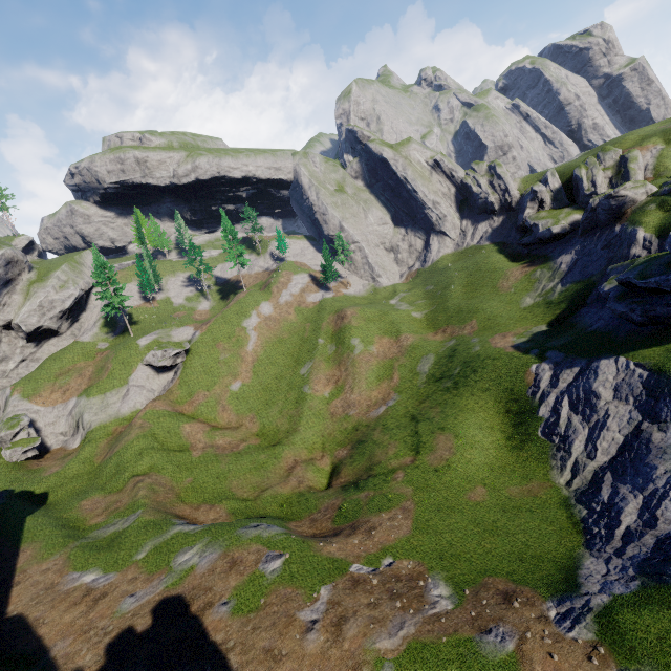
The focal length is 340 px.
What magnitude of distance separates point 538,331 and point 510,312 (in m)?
6.96

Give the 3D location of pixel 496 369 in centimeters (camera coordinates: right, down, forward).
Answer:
(1821, 386, 3797)

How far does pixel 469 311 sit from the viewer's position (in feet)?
173

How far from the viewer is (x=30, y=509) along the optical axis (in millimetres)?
34094

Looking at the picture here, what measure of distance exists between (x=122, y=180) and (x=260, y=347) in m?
53.4

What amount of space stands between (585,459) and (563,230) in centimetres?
4000

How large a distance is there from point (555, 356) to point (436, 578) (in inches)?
974

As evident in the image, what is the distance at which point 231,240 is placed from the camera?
67.4 meters

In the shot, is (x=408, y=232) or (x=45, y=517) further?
(x=408, y=232)

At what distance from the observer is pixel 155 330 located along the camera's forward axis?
62906 mm

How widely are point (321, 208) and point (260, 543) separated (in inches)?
2750

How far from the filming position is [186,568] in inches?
904

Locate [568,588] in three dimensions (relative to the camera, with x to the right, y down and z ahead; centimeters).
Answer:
(1218, 1322, 1752)

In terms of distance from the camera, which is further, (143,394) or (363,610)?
(143,394)

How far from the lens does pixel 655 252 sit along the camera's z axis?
36.2m

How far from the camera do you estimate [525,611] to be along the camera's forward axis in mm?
16688

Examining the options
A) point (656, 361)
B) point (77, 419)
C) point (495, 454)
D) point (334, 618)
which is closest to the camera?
point (334, 618)

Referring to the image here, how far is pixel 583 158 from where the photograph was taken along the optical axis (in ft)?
201

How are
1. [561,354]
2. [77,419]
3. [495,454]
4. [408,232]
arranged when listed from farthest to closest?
[408,232]
[77,419]
[561,354]
[495,454]

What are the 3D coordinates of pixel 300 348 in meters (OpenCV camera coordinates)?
(-6.16, 2.30, 58.84)

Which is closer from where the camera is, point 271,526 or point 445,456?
point 271,526

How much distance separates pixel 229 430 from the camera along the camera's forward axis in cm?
4694

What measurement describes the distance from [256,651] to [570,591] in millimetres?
16318
